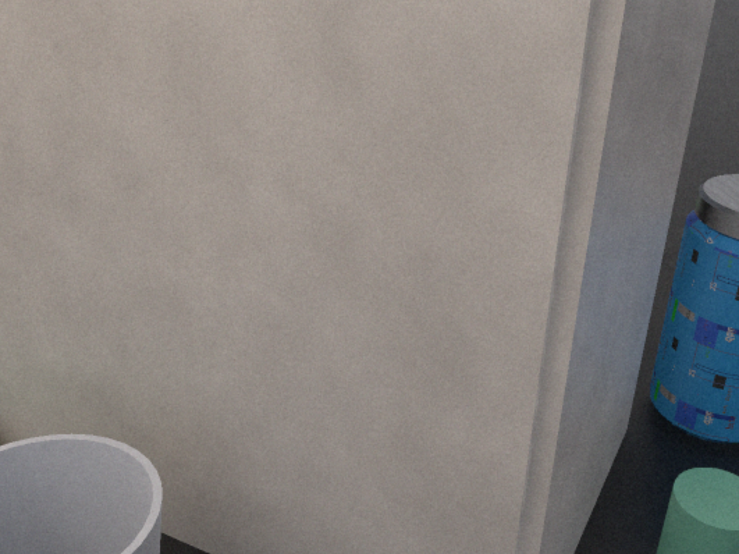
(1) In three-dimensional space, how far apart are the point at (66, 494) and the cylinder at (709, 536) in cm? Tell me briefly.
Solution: The point at (66, 494) and the cylinder at (709, 536) sit about 25.8 centimeters from each other.
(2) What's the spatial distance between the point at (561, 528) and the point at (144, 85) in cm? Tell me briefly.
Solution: Taking depth into account, the point at (561, 528) and the point at (144, 85) are 22.7 centimeters apart.
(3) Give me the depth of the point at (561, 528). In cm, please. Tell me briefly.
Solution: In this image, the depth of the point at (561, 528) is roughly 32.3 centimeters.
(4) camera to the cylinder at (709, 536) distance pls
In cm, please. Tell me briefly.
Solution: The cylinder at (709, 536) sits 33.3 centimeters from the camera.
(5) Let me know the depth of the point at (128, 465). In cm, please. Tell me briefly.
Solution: From where the picture was taken, the point at (128, 465) is about 30.8 centimeters away.
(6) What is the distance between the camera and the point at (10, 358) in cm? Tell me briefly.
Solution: The estimated depth of the point at (10, 358) from the camera is 39.4 centimeters.
